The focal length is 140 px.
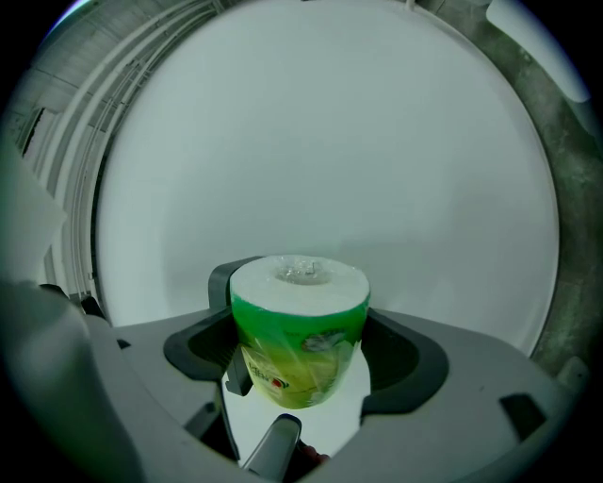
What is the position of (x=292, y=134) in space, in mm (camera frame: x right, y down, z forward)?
(-8, -149, 177)

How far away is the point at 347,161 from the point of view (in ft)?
0.538

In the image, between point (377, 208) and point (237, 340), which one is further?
point (377, 208)

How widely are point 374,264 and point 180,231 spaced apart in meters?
0.332

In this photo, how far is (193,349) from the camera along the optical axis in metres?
0.036

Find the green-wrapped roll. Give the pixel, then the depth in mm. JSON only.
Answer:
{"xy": [300, 330], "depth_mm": 50}

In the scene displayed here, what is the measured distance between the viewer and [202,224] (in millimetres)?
216

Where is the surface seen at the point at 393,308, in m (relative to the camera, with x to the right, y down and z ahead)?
(0.125, 0.091, 0.157)

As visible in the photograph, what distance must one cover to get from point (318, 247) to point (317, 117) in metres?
0.185

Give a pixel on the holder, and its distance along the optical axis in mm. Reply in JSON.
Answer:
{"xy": [220, 278], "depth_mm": 108}

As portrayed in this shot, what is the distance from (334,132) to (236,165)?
150mm

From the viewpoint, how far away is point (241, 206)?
19.8 cm

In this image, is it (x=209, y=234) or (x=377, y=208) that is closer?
(x=377, y=208)

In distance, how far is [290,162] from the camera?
0.180 m

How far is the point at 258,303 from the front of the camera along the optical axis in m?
0.055

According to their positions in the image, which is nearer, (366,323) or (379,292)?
(366,323)

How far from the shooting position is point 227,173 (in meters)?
0.202

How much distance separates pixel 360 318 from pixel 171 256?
0.344 m

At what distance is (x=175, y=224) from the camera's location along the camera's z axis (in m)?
0.233
